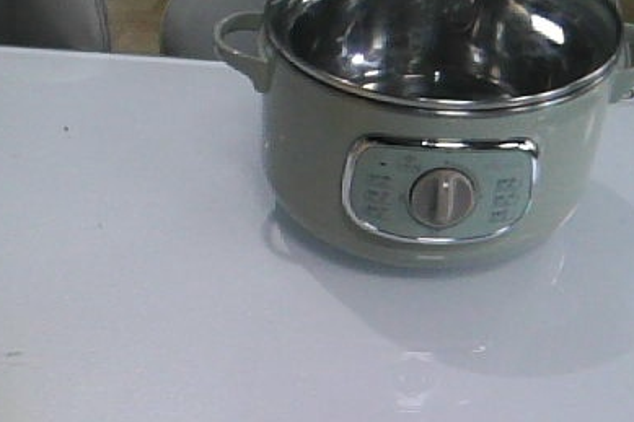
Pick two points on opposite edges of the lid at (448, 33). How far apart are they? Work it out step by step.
Physical span ≈ 23.3 cm
Edges: (266, 33), (621, 33)
Span in the image = 621 - 266 = 355 px
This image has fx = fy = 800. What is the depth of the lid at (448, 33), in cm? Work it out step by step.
Depth = focal length * physical span / span in the image = 800 * 23.3 / 355 = 52.5 cm
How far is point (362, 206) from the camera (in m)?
0.52
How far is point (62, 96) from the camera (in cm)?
74.1
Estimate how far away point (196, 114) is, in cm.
72.6
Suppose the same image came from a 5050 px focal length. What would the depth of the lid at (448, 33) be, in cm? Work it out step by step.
Depth = focal length * physical span / span in the image = 5050 * 23.3 / 355 = 331.5 cm
